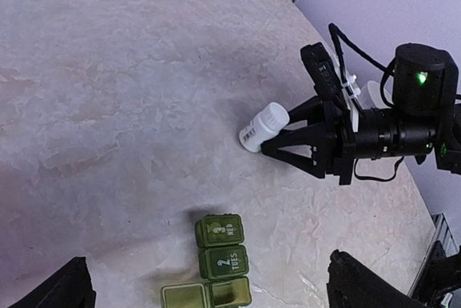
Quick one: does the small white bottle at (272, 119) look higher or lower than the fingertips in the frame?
Higher
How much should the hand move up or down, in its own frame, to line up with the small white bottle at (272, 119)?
3.1 centimetres down
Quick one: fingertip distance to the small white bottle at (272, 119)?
Approximately 22.8 centimetres
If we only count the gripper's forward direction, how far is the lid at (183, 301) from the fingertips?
Approximately 5.8 centimetres
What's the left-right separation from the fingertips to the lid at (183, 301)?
1.9 centimetres to the left
